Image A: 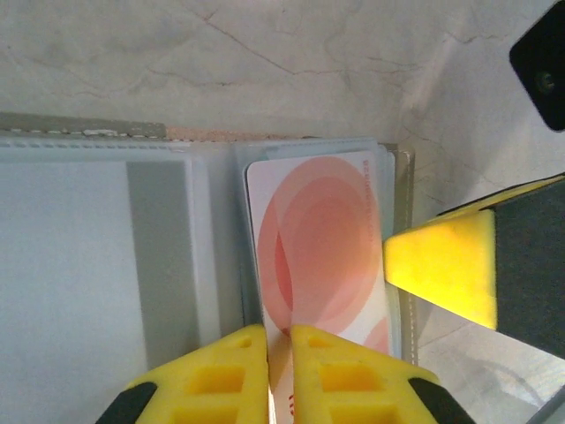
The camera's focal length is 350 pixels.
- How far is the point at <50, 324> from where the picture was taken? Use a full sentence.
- The point at <50, 324> appears at a camera distance of 7.1 cm.
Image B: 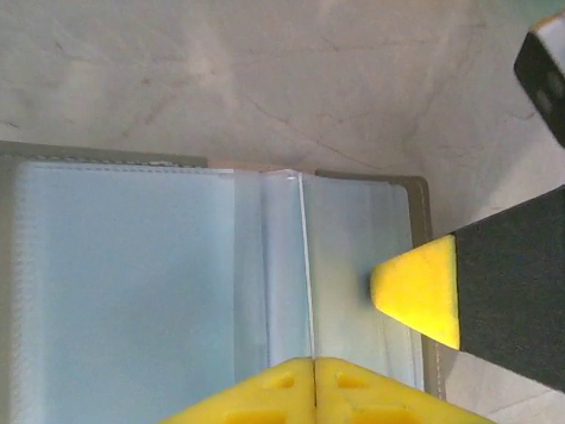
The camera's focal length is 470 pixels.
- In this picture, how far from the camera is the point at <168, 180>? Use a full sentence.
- The point at <168, 180> lies at roughly 14.8 cm from the camera.
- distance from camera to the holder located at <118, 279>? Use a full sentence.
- The distance from the camera to the holder located at <118, 279> is 13.9 cm.
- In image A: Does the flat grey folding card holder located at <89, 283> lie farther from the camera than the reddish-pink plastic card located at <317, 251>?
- No
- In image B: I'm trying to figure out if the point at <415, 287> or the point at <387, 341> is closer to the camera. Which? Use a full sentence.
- Of the point at <415, 287> and the point at <387, 341>, the shallower in depth is the point at <415, 287>.
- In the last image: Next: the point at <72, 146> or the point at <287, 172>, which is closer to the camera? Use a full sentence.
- Between the point at <72, 146> and the point at <287, 172>, the one that comes first in depth is the point at <72, 146>.
